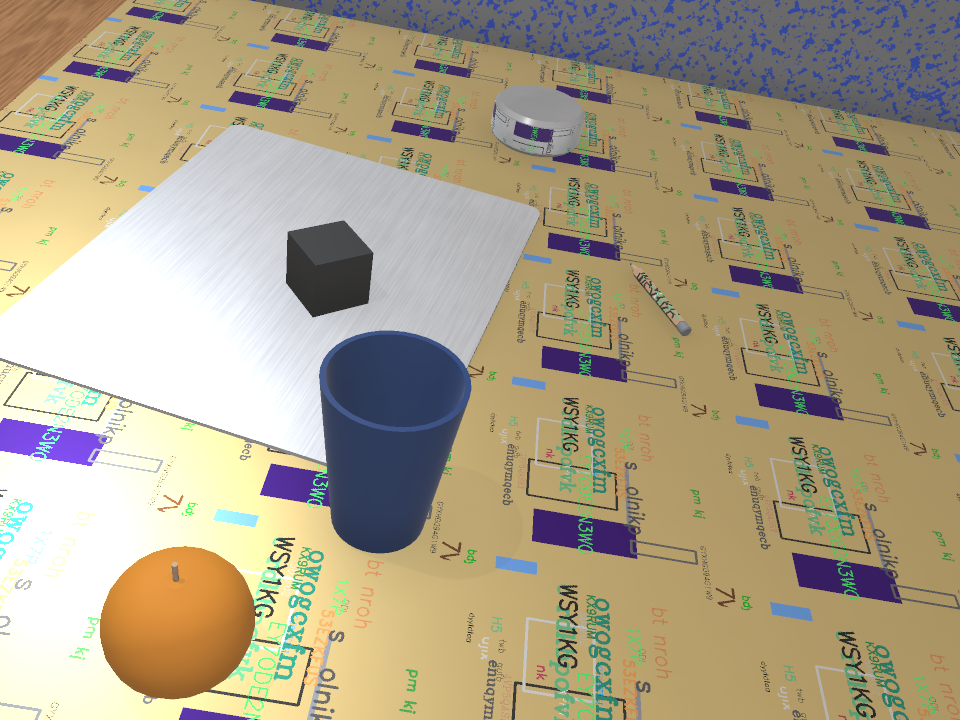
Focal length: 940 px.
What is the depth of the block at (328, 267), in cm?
63.7
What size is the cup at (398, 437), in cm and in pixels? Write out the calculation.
True size ~ 11.3 cm
Opposite edges: (390, 331), (408, 545)
Size in the image = sqrt((408 - 390)**2 + (545 - 331)**2) = 215 px
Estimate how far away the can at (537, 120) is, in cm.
84.6
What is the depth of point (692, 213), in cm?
82.9
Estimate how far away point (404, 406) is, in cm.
49.4
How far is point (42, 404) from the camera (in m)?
0.536
